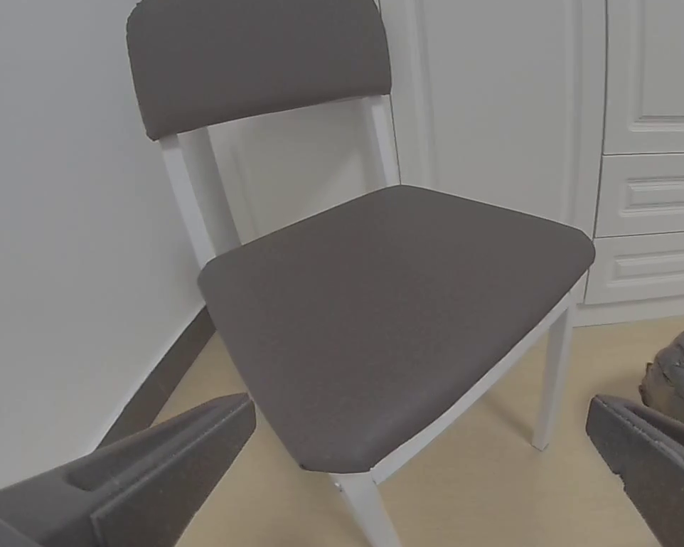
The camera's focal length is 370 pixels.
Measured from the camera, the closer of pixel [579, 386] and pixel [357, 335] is pixel [357, 335].
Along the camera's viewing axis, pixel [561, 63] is 0.491 meters out.
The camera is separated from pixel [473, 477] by 0.583 meters.
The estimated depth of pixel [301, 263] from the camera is 0.437 meters.
